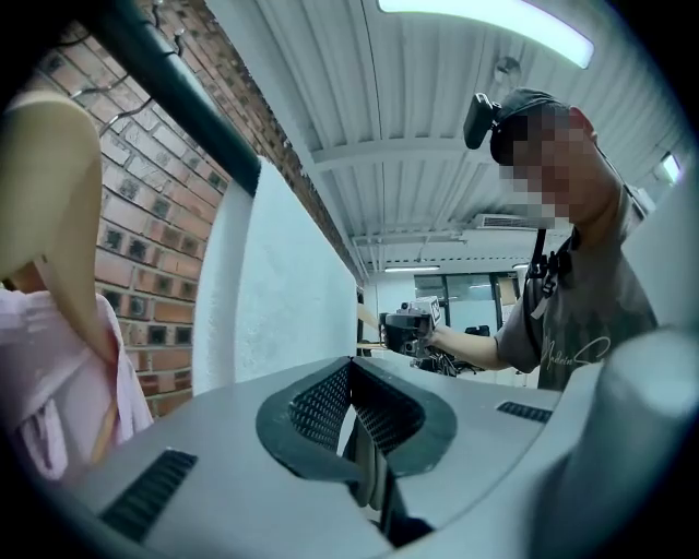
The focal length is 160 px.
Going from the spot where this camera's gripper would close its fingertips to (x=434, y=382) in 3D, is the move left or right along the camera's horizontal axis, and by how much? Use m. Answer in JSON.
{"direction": "right", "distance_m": 0.032}

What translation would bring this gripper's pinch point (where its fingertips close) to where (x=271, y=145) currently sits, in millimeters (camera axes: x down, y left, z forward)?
(-733, 405, 558)

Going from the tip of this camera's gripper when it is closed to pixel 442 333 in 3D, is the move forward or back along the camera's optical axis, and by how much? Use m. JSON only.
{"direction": "forward", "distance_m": 0.254}

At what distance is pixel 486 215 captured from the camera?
1.741 metres

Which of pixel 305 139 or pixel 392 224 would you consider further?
pixel 392 224

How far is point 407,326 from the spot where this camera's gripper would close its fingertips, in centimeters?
27.8

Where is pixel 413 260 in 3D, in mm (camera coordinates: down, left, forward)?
(-447, -1695, 4125)

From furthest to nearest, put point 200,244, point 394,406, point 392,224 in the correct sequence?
point 392,224, point 200,244, point 394,406

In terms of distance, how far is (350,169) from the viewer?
1.570 meters

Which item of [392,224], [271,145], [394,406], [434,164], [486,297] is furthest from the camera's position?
[486,297]

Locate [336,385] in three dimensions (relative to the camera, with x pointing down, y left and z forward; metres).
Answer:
(0.064, 0.007, 0.087)

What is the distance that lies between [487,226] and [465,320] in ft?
10.283

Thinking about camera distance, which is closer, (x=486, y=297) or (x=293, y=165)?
(x=293, y=165)

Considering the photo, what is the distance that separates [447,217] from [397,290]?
2.297 meters

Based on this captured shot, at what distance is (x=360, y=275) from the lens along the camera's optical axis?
3902 mm

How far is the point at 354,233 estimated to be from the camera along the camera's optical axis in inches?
114.05

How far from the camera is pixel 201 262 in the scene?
388mm

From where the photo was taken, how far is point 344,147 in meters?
1.268

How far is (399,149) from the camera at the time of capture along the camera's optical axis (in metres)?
1.153

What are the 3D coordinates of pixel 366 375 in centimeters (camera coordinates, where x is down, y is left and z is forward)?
(5.7, -1.0, 8.8)

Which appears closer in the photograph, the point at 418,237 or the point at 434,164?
the point at 434,164

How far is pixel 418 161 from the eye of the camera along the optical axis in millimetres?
1394

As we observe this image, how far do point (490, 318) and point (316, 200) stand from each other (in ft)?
17.408

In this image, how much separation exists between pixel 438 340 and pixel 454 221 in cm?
267.2

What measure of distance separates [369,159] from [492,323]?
516.7 centimetres

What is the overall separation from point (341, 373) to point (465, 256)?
4.782 metres

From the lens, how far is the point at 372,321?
0.574m
